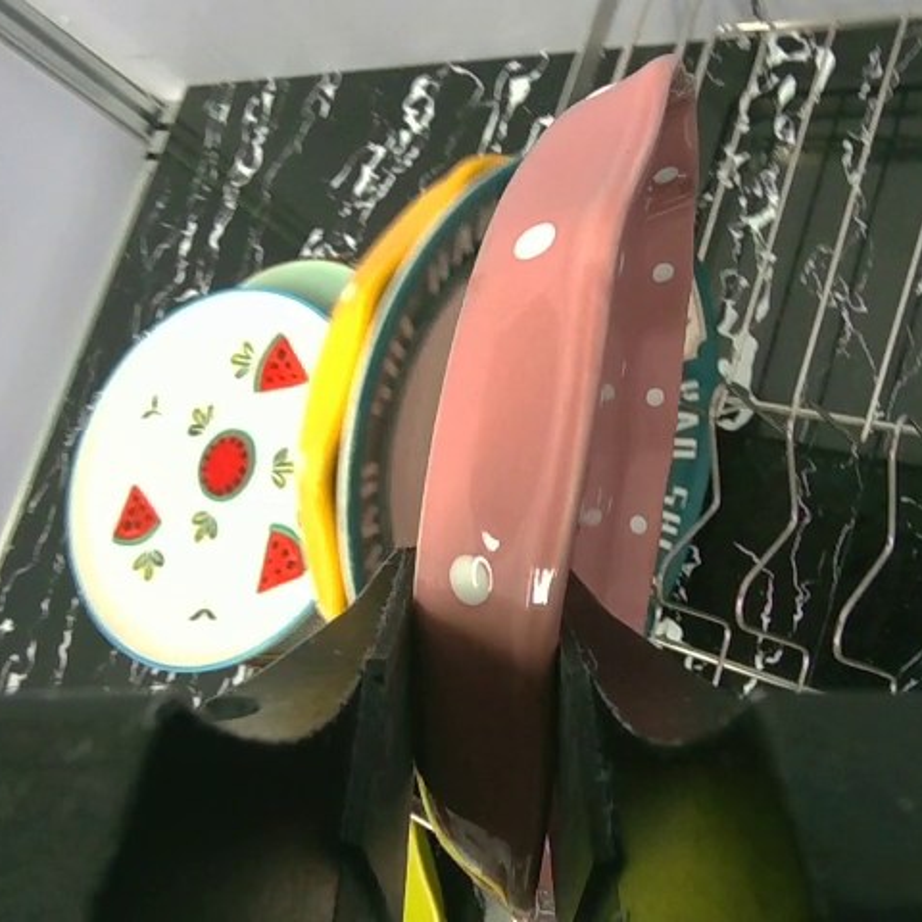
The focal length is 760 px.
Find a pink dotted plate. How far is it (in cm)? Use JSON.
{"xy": [607, 177], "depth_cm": 11.0}
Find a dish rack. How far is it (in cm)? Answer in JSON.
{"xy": [886, 538], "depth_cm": 30.8}
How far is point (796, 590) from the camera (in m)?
0.32
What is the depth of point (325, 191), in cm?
52.7
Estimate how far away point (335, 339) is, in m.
0.20
